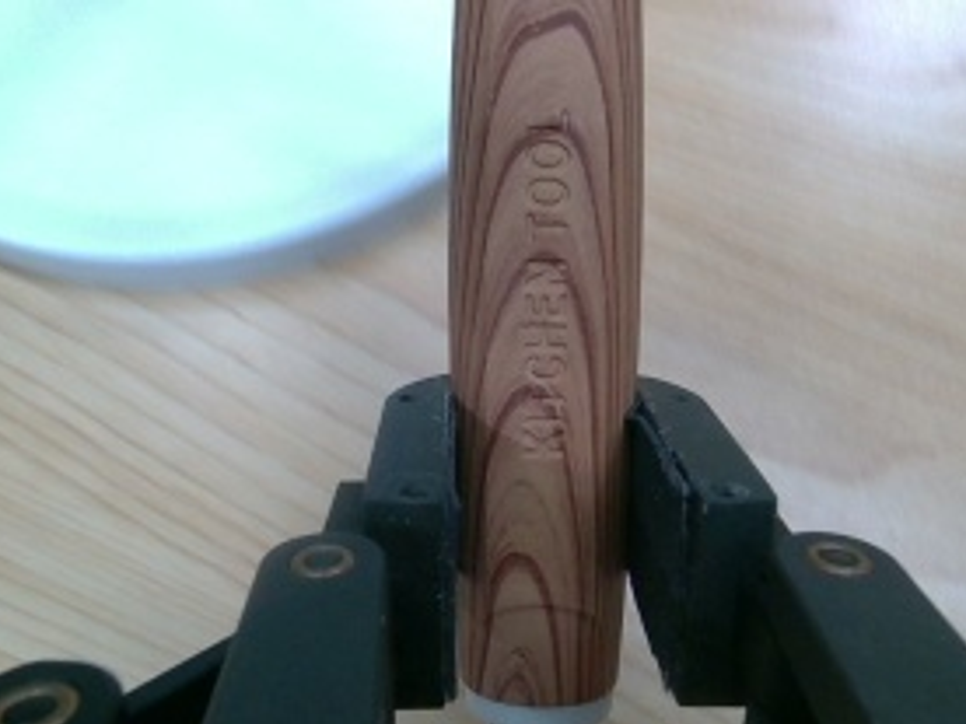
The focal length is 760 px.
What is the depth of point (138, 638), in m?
0.147
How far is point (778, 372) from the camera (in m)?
0.159
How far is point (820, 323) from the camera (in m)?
0.162
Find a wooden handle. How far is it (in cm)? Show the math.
Position in the image: (544, 134)
Opposite edges: (453, 355), (635, 355)
Size in pixels = 635 − 453 = 182 px
Physical size ≈ 2.2 cm
Distance from the camera = focal length × physical size ÷ size in pixels = 760 × 2.2 ÷ 182 = 9.2 cm
